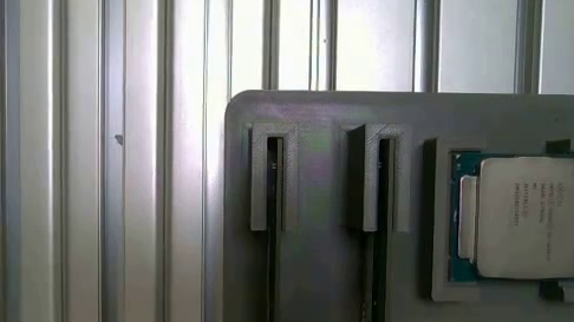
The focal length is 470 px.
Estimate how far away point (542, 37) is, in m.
0.18
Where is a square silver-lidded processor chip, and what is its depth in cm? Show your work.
Position in the image: (533, 197)
Opposite edges: (529, 278), (533, 157)
Apparent size = sqrt((533 - 529)^2 + (278 - 157)^2) = 121 px
Actual size: about 4.2 cm
Depth = focal length * actual size / apparent size = 470 * 4.2 / 121 = 16.3 cm
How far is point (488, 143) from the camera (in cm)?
17.0
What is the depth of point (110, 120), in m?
0.18
